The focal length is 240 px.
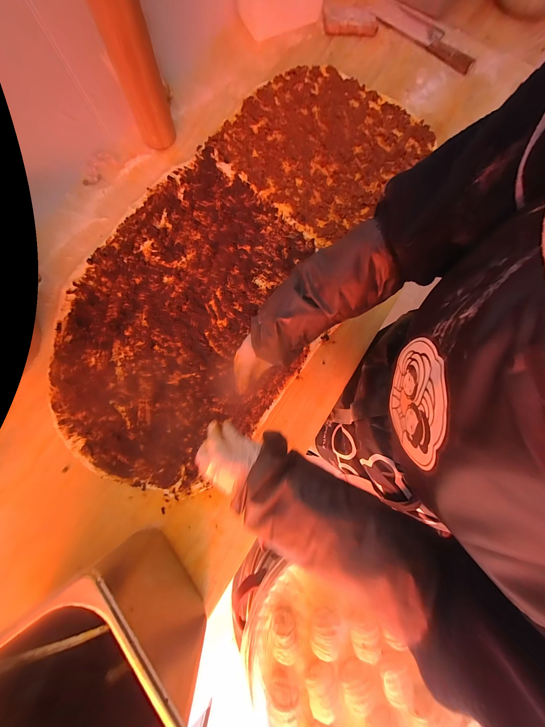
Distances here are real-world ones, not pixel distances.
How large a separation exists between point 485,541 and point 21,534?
28.32 inches

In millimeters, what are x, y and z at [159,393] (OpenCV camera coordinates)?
(-234, 61, 487)

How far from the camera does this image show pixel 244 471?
306mm

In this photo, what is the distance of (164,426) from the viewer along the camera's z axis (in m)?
0.473

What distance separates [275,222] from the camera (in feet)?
1.834

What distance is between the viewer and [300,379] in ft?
1.674

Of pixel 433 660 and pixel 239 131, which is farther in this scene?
pixel 239 131

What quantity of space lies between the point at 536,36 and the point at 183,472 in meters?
1.539

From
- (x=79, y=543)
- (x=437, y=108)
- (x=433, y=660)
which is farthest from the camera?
(x=437, y=108)

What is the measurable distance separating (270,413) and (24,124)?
812mm

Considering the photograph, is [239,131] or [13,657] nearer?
[13,657]

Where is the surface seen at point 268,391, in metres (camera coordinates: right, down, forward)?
(-0.010, 0.057, 0.498)

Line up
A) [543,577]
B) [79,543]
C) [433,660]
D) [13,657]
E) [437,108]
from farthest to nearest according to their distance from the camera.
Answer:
1. [437,108]
2. [79,543]
3. [13,657]
4. [433,660]
5. [543,577]

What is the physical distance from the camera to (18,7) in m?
0.391

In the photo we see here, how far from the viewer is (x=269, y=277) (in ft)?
1.744

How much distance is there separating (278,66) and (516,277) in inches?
40.36

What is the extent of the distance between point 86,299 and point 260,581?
2.431ft

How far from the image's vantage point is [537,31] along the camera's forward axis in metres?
0.706

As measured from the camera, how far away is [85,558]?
442 mm

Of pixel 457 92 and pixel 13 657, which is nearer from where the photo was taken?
pixel 13 657

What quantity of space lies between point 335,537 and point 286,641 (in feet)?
1.447

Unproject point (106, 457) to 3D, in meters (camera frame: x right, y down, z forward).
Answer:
(-0.325, 0.182, 0.461)

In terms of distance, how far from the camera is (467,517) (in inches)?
7.08
